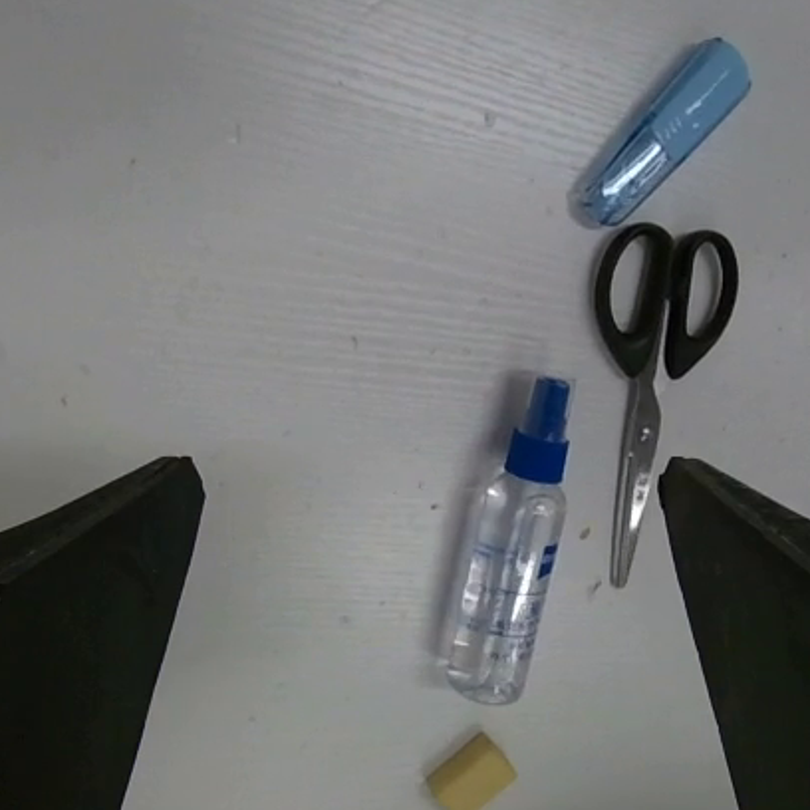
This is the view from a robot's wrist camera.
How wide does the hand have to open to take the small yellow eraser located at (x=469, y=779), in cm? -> around 3.2 centimeters
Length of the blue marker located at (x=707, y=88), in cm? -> around 8.5 centimeters
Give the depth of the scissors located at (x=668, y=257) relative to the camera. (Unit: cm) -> around 30.9 centimeters
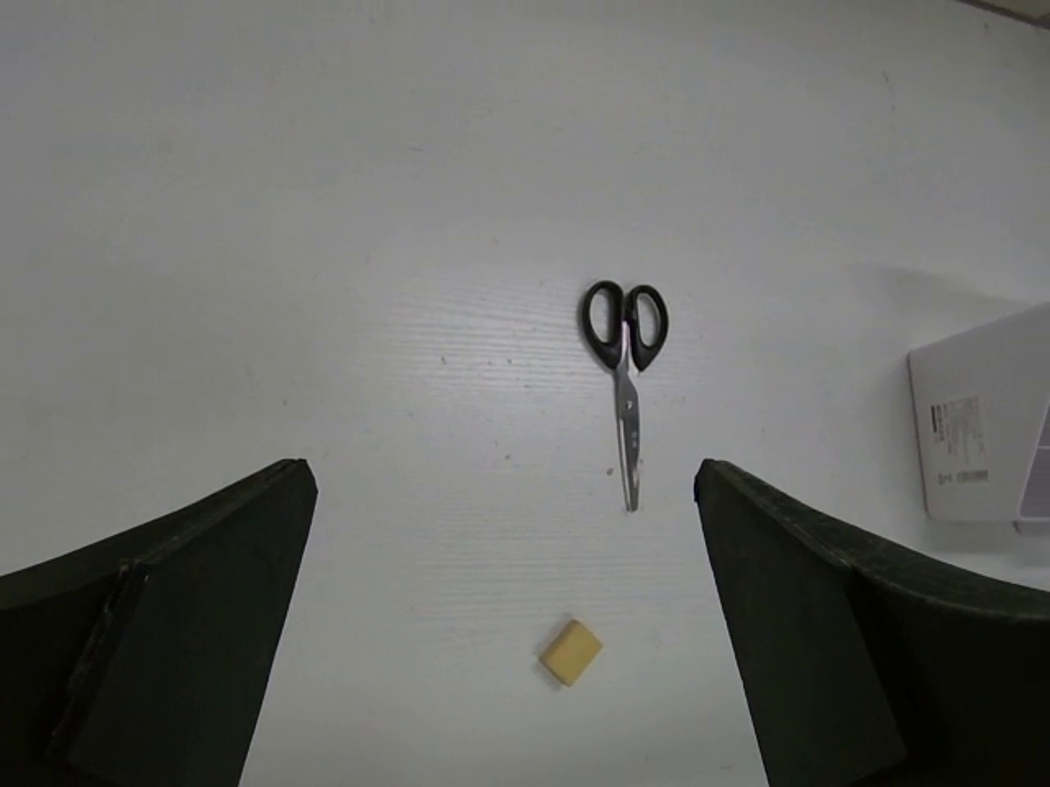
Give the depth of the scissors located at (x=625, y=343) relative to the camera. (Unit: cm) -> around 44.4 centimeters
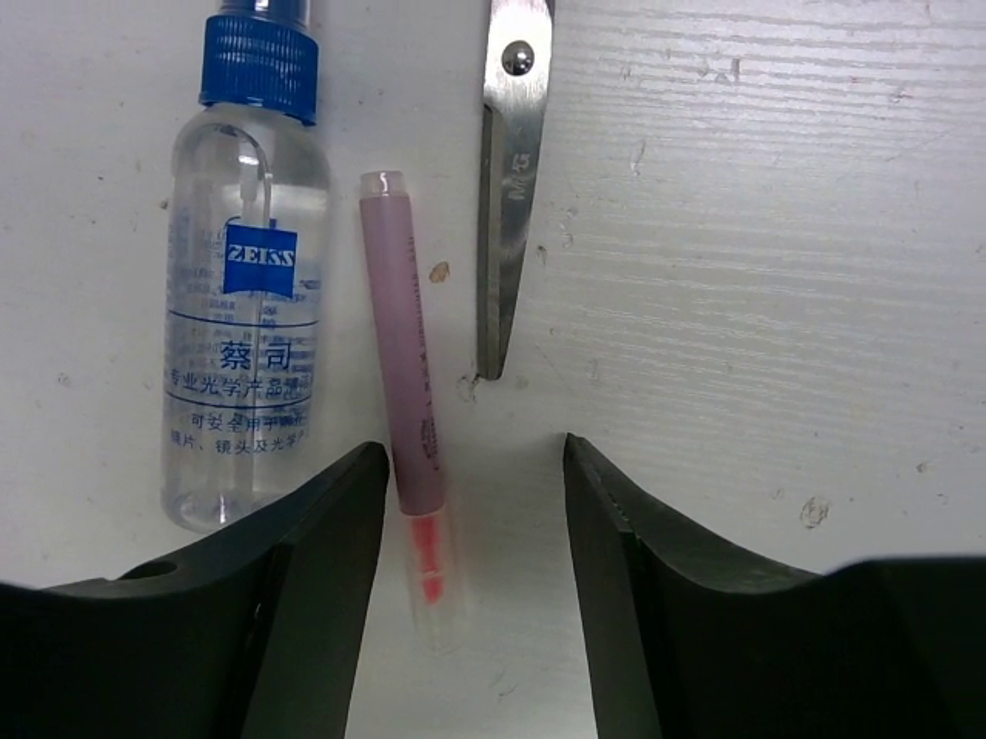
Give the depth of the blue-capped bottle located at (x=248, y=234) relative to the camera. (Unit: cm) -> around 11.9 centimeters
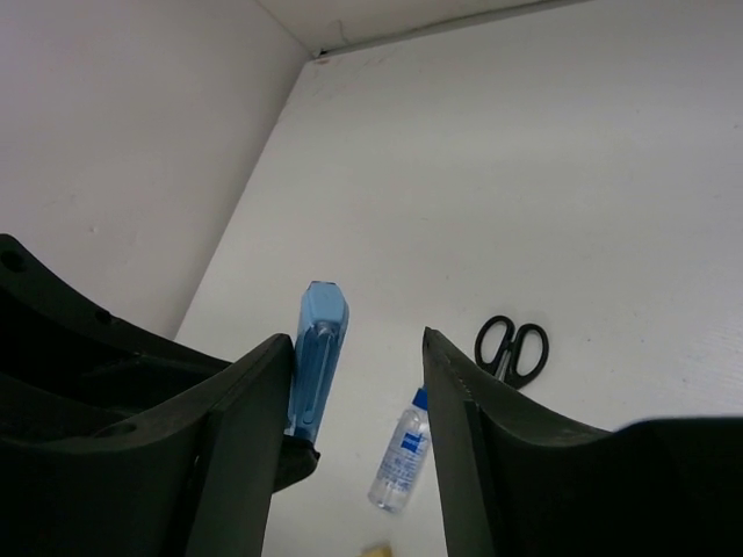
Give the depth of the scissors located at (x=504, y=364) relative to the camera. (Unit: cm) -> around 38.9 centimeters
